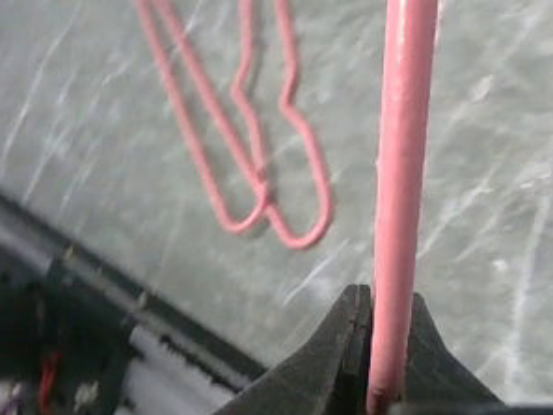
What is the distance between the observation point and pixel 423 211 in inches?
12.08

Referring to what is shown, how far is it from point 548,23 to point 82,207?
344 mm

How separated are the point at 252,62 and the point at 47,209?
0.222 meters

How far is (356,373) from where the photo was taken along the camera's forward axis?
0.099m

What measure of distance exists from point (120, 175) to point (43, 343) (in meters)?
0.116

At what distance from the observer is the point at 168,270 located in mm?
436

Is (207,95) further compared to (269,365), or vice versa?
(207,95)

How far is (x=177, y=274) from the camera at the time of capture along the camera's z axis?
1.410 ft

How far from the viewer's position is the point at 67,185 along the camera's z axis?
1.761ft

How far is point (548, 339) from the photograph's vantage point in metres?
0.257

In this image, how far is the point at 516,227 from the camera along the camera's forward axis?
272 mm

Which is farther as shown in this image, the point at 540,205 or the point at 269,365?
the point at 269,365

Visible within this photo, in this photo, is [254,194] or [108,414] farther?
[108,414]

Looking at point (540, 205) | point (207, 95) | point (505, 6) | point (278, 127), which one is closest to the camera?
point (540, 205)

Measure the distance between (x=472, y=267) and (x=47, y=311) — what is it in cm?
30.9

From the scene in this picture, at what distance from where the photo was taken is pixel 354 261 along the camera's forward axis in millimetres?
333

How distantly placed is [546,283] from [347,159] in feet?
0.389

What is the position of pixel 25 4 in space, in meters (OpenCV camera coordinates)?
(-0.195, -0.161, 0.626)

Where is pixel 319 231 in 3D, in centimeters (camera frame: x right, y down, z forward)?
(2.1, 1.1, 34.8)

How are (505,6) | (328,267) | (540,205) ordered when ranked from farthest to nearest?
(328,267) > (505,6) > (540,205)

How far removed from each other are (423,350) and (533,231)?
18.0cm

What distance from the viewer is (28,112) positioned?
23.44 inches

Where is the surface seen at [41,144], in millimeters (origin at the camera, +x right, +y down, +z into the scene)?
(-167, -46, 573)
